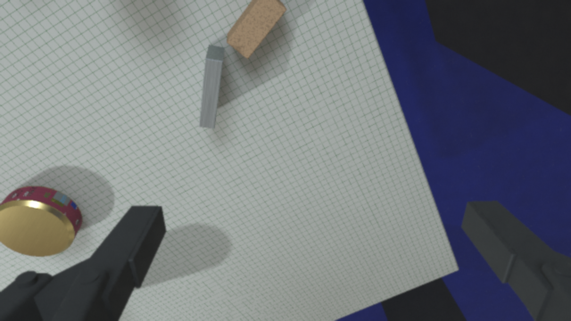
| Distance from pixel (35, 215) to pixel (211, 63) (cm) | 26.6 |
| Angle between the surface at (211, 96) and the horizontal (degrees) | 0 |
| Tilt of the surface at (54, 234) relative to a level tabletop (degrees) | 0 |
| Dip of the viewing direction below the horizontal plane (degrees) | 57 |
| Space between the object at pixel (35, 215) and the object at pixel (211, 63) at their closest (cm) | 19.5 |
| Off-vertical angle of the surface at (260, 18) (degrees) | 90 |
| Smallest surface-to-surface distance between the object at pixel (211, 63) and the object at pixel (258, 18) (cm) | 1.3 |
